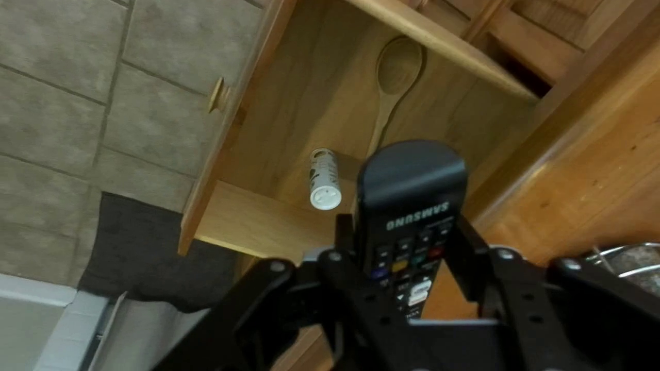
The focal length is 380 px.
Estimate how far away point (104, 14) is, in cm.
98.1
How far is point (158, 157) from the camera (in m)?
1.263
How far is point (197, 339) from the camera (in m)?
0.088
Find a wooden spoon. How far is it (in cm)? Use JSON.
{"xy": [399, 67], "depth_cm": 48.1}
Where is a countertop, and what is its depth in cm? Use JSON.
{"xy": [593, 206], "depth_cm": 31.3}
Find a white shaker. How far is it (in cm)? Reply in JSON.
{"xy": [324, 175], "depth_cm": 50.1}
